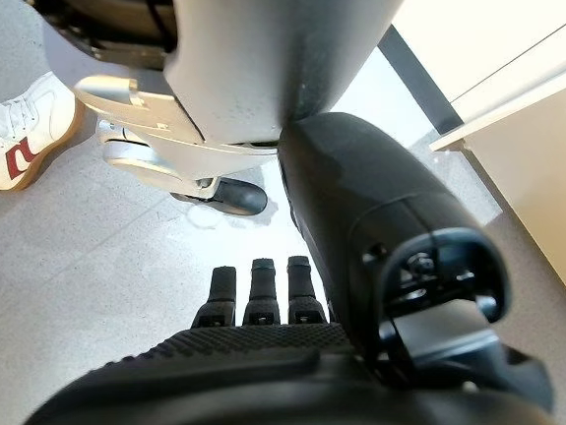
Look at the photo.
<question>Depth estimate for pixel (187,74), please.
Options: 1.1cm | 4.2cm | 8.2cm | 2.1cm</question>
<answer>8.2cm</answer>
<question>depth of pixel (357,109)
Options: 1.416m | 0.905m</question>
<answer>0.905m</answer>
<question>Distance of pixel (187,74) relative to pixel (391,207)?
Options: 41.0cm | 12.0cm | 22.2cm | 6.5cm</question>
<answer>6.5cm</answer>
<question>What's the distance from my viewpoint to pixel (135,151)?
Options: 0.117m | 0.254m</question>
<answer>0.254m</answer>
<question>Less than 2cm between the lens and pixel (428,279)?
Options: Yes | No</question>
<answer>No</answer>
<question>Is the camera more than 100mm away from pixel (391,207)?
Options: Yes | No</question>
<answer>No</answer>
